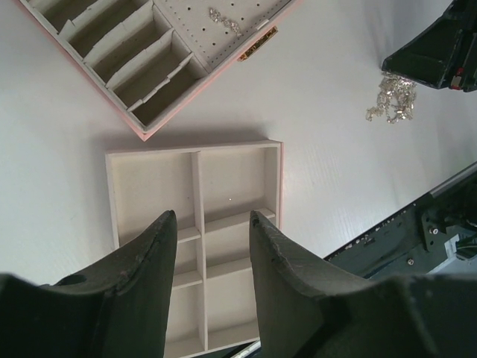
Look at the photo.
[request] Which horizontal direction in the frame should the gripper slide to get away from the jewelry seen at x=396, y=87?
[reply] left
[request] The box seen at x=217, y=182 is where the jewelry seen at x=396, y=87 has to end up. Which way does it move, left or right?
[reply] left
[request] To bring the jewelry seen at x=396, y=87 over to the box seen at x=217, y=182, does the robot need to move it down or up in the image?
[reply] down
